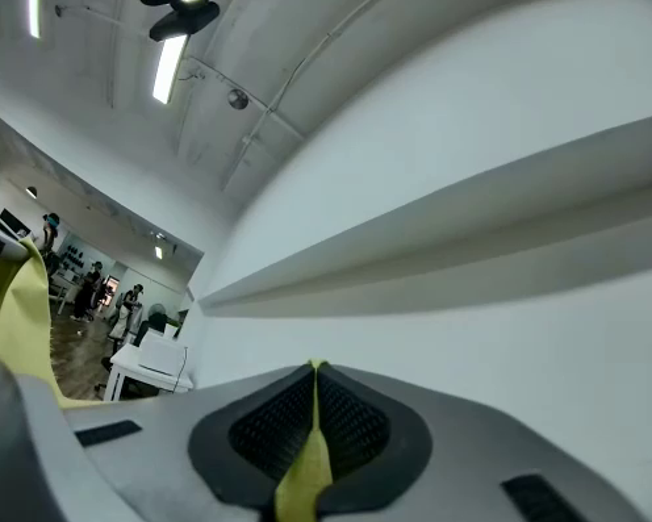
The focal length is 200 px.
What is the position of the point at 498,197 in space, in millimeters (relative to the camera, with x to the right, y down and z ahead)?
(304, -112, 279)

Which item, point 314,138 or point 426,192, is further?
point 314,138

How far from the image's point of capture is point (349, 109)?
118.5cm

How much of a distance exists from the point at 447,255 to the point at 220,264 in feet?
6.51

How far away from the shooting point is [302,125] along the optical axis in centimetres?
166.8

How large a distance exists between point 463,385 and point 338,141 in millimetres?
1090

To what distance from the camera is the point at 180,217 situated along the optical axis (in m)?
2.27

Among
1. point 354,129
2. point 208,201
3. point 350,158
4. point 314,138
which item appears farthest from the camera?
point 208,201

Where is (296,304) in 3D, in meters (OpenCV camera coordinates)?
(-0.115, 0.170, 0.757)

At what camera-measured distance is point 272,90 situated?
1400 mm

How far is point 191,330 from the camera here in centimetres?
202.5

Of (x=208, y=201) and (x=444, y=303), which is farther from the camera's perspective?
(x=208, y=201)

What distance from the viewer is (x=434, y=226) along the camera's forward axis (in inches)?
15.06

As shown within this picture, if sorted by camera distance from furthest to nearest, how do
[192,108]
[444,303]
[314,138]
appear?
1. [192,108]
2. [314,138]
3. [444,303]

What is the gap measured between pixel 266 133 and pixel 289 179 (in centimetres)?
95.9

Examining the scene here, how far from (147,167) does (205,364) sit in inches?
106.00

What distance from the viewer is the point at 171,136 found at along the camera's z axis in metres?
2.17

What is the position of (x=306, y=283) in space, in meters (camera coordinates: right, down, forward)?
(-0.075, 0.089, 0.774)

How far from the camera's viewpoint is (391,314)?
44.6 centimetres

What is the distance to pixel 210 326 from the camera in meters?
1.64

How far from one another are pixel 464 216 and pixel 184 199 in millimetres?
3086

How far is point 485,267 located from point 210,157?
3.17 meters

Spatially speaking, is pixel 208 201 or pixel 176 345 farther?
pixel 208 201
